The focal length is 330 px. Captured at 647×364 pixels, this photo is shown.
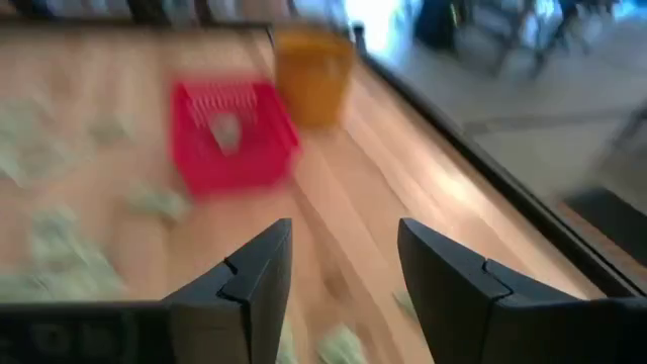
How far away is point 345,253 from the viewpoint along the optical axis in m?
0.289

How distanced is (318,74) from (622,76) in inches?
167.87

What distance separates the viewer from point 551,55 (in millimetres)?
3265

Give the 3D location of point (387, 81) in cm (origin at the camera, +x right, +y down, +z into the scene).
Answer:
(11.4, -16.9, 56.1)

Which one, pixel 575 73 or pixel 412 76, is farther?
pixel 575 73

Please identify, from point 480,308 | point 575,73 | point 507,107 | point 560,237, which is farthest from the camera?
point 575,73

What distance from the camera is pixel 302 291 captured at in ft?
0.838

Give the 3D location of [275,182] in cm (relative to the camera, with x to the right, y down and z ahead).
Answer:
(-4.5, 0.2, 32.7)

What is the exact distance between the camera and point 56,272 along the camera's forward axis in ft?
0.755

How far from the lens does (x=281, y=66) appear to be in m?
0.373

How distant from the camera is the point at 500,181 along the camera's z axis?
15.08 inches

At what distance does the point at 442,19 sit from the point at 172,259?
3.462 meters

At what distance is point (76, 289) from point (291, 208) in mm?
175

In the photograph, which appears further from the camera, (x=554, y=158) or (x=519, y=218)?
(x=554, y=158)

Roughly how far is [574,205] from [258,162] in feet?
6.644

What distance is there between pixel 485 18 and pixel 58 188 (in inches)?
148.80

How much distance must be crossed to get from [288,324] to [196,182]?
0.477ft

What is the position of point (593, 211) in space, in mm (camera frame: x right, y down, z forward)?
(1442, 166, 1721)

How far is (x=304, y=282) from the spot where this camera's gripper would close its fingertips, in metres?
0.166

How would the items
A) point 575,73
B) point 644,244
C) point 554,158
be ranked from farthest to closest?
point 575,73 > point 554,158 > point 644,244

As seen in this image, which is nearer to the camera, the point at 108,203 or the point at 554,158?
the point at 108,203

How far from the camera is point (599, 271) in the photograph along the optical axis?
29.9 cm

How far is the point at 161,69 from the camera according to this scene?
0.486 meters

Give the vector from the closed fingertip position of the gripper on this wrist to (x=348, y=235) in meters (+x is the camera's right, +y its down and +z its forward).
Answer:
(0.015, 0.032, 0.195)

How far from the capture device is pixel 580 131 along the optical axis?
2.385 m

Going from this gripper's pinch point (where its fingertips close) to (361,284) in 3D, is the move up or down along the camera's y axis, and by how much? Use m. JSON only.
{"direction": "down", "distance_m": 0.066}

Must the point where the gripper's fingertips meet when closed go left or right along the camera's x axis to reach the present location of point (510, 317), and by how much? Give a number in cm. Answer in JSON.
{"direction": "right", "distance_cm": 2.1}
